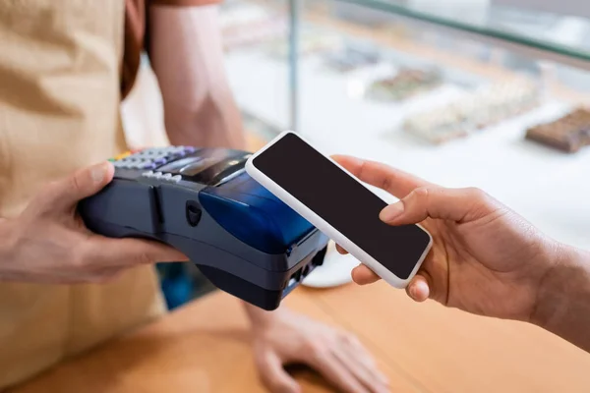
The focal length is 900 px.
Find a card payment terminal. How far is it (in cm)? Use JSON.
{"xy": [209, 219], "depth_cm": 61.3}
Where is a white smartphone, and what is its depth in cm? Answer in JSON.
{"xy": [340, 206], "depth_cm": 64.1}
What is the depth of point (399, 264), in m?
0.648
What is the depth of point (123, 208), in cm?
64.9
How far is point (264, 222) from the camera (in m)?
0.600
